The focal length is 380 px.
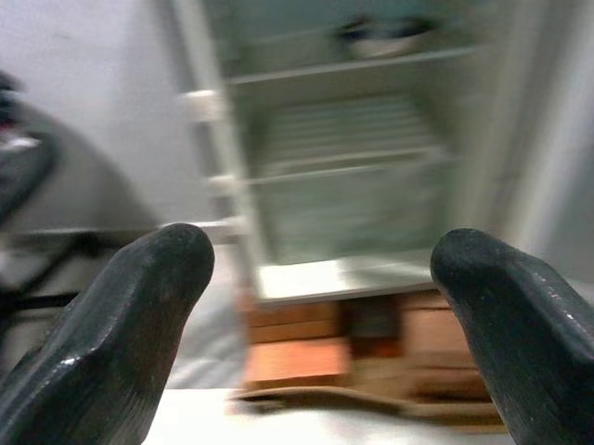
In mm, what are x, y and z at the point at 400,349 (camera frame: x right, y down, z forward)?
(217, 271, 812)

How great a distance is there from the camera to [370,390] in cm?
84.9

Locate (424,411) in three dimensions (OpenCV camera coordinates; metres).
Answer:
(0.275, 0.413, 0.827)

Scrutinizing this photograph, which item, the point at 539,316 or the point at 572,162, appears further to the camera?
the point at 572,162

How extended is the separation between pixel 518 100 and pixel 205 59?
1.447ft

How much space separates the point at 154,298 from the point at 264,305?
78.5 centimetres

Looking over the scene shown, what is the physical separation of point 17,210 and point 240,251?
0.517 metres

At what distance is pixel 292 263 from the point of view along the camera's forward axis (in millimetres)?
870

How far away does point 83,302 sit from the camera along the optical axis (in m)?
0.064

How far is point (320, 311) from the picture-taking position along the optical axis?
88.3 centimetres

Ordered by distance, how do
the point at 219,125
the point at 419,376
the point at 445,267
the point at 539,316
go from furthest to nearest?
the point at 419,376
the point at 219,125
the point at 445,267
the point at 539,316

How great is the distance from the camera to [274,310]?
85.6 cm

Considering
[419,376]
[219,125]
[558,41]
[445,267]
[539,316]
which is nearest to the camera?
[539,316]

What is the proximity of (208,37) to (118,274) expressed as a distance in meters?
0.501

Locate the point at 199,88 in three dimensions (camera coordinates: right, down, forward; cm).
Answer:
(-14.3, -19.2, 53.5)

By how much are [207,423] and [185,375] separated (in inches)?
5.38

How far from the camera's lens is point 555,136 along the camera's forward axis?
46.1 cm

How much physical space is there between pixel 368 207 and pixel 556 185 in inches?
14.56

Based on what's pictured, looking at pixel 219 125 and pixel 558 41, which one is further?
pixel 219 125

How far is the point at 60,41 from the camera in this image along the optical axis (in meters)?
0.929

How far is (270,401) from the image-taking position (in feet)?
2.824

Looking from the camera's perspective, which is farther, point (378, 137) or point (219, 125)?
point (378, 137)

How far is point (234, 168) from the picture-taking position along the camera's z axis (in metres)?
0.607
